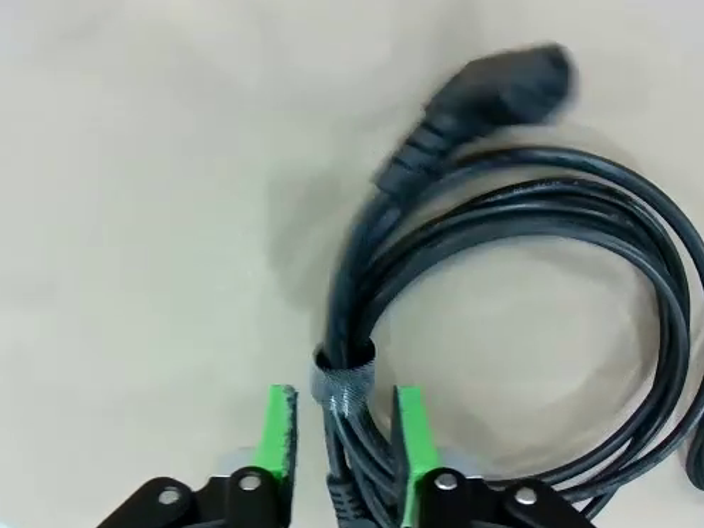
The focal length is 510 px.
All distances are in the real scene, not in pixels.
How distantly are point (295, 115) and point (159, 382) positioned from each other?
121mm

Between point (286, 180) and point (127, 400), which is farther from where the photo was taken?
point (127, 400)

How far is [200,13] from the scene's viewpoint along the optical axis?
5.64 inches

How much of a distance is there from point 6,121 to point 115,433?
146mm

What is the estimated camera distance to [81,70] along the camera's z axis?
0.496ft

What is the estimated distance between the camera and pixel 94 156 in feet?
0.534

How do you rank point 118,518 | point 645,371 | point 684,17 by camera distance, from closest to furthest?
point 118,518 → point 684,17 → point 645,371

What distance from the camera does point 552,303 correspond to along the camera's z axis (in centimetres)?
17.3

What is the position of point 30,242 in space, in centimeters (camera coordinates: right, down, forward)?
(-12.8, -1.0, 17.7)

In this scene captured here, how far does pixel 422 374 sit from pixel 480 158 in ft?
0.271

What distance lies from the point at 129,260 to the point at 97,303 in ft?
0.086

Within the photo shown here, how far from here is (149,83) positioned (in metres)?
0.152

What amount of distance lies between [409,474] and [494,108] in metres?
0.092

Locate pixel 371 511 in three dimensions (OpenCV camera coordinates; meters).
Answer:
(0.008, 0.095, 0.180)

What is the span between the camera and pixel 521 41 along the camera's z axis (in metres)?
0.142

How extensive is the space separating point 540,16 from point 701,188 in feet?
0.277

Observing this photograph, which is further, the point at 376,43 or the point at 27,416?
the point at 27,416

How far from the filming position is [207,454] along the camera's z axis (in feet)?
0.692

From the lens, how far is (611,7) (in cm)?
13.4

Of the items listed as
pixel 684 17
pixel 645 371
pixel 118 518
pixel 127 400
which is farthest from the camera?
pixel 127 400

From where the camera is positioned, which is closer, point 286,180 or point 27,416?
point 286,180

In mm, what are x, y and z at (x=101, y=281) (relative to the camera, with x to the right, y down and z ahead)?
(-97, 6, 181)

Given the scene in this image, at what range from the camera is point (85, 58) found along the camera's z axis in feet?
0.490
